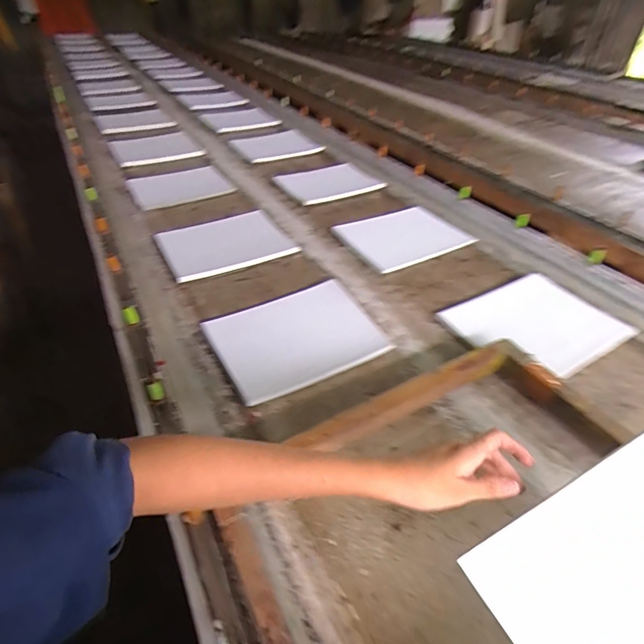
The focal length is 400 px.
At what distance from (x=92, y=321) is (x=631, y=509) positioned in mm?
1553

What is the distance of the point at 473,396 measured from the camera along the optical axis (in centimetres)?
62.2

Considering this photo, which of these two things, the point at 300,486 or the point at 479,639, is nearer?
the point at 300,486

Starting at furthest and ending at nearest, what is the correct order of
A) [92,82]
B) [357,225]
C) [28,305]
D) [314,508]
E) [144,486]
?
[92,82]
[28,305]
[357,225]
[314,508]
[144,486]

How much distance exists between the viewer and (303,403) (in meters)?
0.60

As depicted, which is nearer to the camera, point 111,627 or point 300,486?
point 300,486

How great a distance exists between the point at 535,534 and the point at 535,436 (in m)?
0.27

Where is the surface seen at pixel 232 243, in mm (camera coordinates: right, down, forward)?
(-244, -213, 1095)

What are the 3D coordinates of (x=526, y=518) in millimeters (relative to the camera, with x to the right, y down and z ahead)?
(174, 166, 341)

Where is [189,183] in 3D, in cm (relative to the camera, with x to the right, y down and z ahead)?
(-42.3, -44.4, 128.5)

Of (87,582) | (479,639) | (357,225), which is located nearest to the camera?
(87,582)

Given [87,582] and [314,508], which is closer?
[87,582]

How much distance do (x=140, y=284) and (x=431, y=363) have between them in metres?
0.59

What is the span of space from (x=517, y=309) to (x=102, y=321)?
1.36 meters

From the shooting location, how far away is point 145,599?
509mm

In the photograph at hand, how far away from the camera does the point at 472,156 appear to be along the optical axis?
146.3cm

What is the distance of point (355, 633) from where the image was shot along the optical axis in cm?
39.7

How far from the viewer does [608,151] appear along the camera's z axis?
5.277 feet

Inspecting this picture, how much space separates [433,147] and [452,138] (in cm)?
18.5

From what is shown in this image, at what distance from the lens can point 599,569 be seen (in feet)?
1.03

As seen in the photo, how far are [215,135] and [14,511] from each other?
5.193ft

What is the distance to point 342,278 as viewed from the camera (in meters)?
0.84

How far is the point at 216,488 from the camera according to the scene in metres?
0.31
